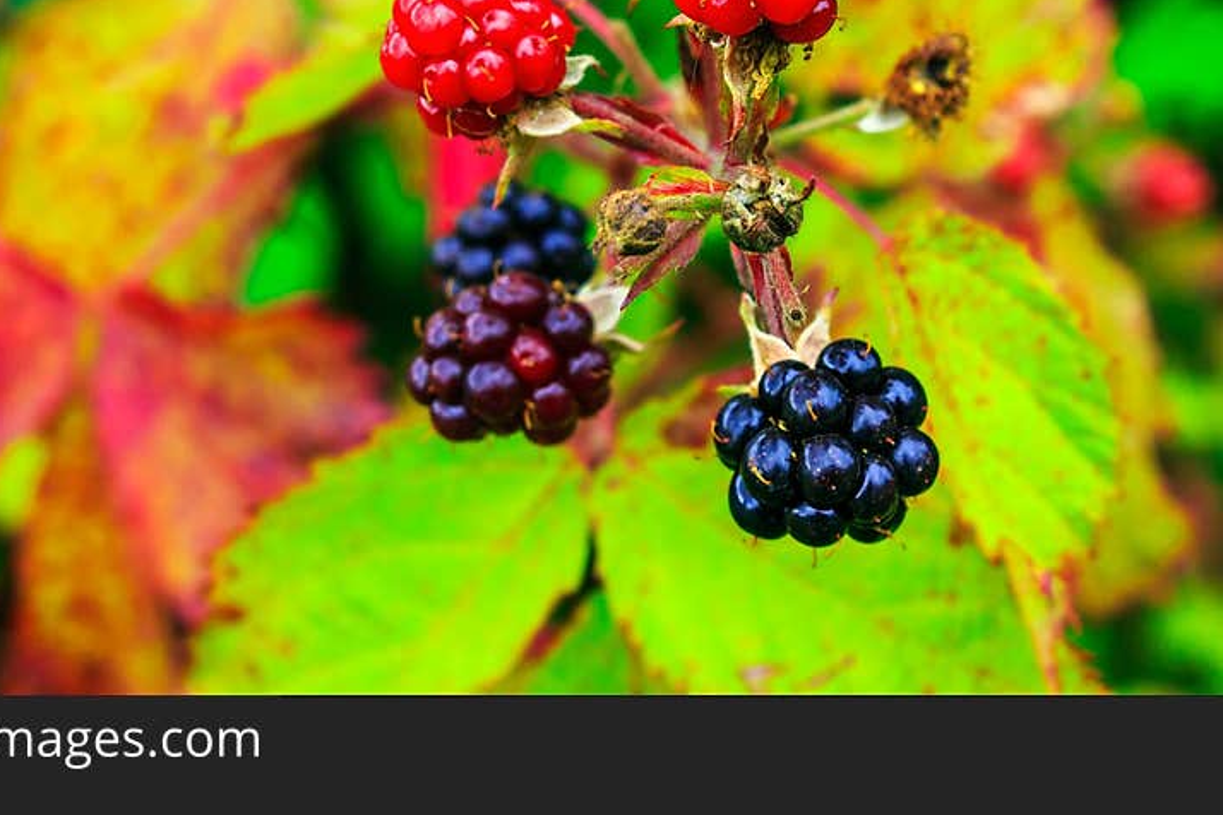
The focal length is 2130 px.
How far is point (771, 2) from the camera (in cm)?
15.0
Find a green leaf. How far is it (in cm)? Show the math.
Location: (793, 588)
Edges: (598, 529), (1040, 670)
Size in the image = √((1040 − 598)² + (670 − 529)²) = 464 px
Real size ≈ 4.0 cm
Depth = focal length × real size ÷ size in the image = 2130 × 4.0 ÷ 464 = 18.4 cm
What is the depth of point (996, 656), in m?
0.178
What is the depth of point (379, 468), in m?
0.194
